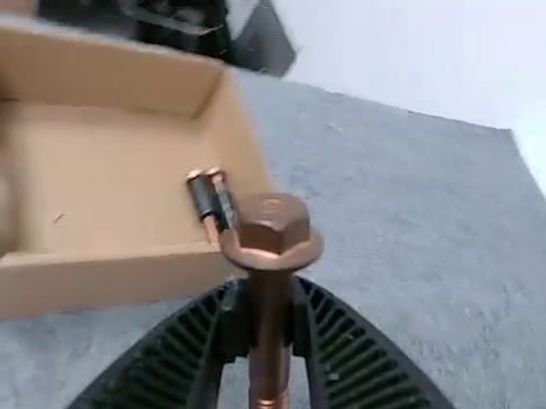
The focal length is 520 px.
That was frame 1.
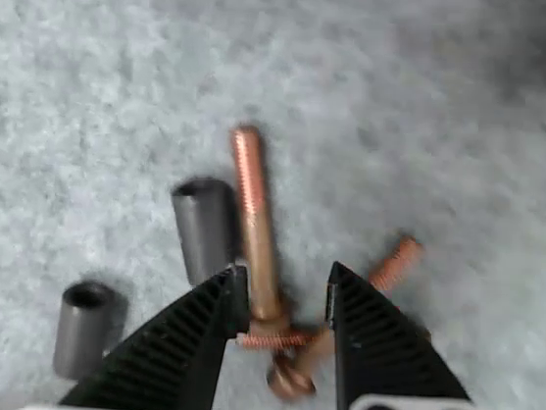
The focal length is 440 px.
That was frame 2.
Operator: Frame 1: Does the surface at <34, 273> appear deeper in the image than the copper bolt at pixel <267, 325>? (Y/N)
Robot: Y
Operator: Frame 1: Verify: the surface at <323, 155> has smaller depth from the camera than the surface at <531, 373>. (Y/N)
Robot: N
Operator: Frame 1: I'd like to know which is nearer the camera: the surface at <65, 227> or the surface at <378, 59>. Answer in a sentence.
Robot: Between the surface at <65, 227> and the surface at <378, 59>, the one closer to the camera is the surface at <65, 227>.
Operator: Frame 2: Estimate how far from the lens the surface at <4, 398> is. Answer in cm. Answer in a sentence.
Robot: The z-distance from the camera to the surface at <4, 398> is 18.3 cm.
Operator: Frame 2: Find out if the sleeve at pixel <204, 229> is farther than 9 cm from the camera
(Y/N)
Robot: Y
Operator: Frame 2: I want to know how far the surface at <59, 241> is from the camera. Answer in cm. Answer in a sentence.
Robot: The image puts the surface at <59, 241> at a depth of 15.3 cm.
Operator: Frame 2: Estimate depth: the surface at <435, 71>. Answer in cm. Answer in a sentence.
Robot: The surface at <435, 71> has a depth from the camera of 13.8 cm.
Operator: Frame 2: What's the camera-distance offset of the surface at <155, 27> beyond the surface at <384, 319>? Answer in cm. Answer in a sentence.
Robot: Subtracting the depth of the surface at <384, 319> from that of the surface at <155, 27> gives 2.5 cm.
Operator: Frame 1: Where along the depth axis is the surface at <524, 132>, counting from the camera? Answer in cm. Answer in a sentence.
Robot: From the look of it, the surface at <524, 132> is 76.4 cm from the camera.
